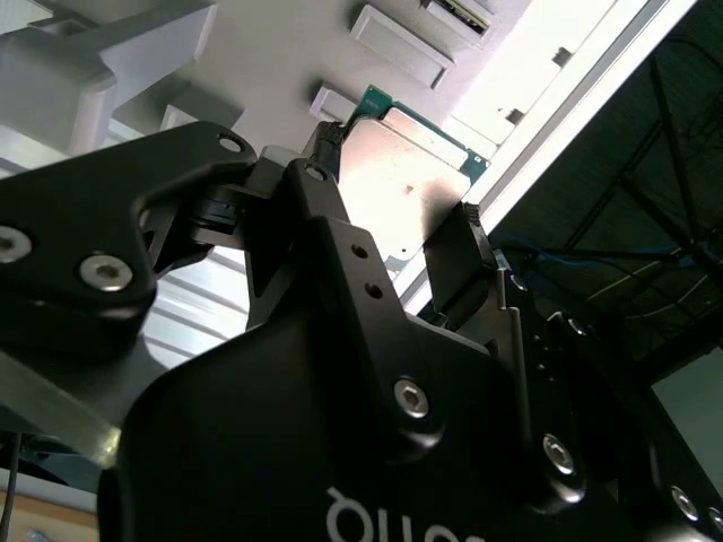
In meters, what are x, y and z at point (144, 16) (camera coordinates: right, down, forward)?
(-0.088, -0.103, 0.181)

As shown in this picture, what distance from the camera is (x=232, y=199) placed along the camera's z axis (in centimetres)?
10.3

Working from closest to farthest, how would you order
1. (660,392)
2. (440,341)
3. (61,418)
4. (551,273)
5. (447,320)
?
(61,418)
(440,341)
(447,320)
(660,392)
(551,273)

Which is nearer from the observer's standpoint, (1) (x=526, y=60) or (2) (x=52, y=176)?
(2) (x=52, y=176)

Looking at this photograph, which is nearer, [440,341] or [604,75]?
[440,341]

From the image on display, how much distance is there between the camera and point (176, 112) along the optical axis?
0.232m

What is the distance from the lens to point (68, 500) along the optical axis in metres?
0.903

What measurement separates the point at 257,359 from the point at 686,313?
172.0cm

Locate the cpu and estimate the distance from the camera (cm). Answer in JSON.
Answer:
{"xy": [409, 182], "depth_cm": 14.8}

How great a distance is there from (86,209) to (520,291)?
10.3cm

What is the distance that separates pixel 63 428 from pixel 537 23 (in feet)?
0.911

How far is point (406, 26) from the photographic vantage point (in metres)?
0.239

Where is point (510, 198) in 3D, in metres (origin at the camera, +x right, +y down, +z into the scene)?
(0.103, -0.049, 0.306)

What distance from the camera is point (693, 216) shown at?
35.51 inches

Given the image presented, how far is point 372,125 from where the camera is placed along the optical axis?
0.137 m

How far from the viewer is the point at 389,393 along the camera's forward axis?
65mm

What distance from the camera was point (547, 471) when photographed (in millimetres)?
70

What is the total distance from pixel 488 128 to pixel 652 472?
231 millimetres
